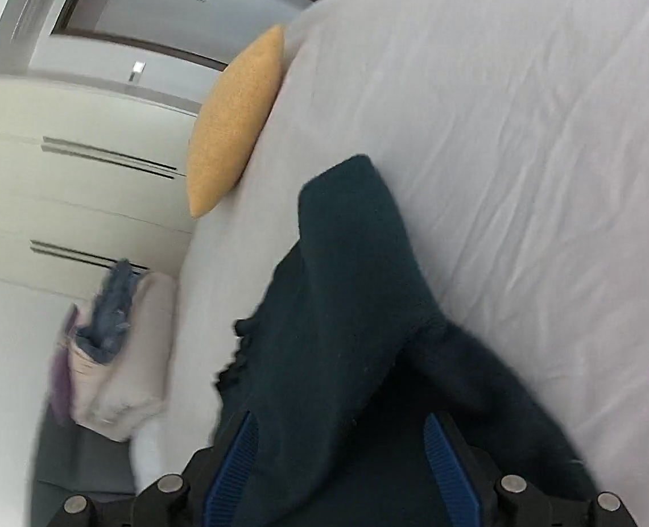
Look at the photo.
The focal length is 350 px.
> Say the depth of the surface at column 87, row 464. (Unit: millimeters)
1202 millimeters
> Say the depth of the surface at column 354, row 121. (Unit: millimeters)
310 millimeters
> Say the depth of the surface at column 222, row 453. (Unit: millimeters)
77 millimeters
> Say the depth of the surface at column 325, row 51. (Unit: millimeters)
464 millimeters
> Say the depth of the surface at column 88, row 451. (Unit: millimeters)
1255 millimeters
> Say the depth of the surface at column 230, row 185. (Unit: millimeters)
677 millimeters
